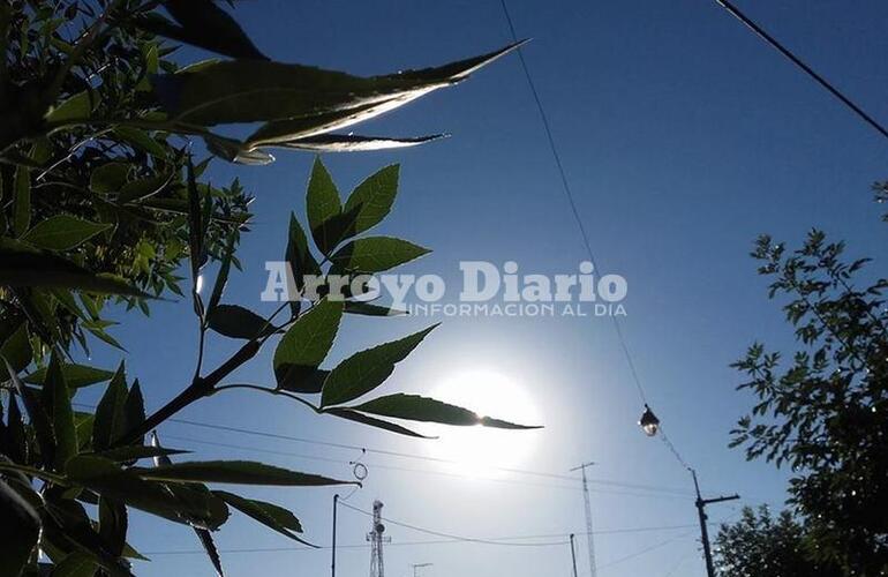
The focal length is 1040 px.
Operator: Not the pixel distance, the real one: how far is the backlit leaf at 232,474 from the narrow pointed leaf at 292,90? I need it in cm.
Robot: About 10.2 cm
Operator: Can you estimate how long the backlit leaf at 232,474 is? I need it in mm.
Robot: About 56 mm
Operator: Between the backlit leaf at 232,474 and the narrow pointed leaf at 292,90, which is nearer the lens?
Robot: The narrow pointed leaf
